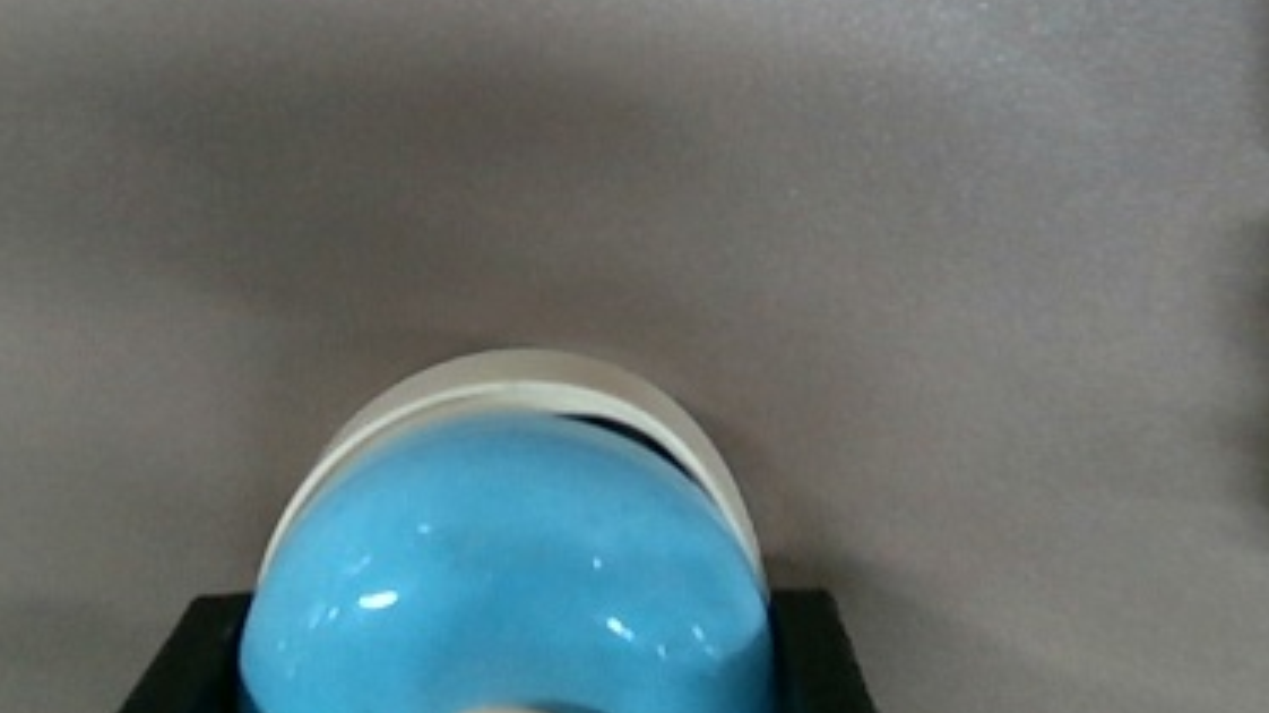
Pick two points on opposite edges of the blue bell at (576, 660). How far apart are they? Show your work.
Real size ≈ 5.4 cm
Opposite edges: (241, 678), (769, 650)
Size in pixels = √((769 - 241)² + (678 - 650)²) = 529 px
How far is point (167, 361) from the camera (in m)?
0.158
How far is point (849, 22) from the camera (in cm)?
14.8
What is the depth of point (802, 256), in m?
0.152
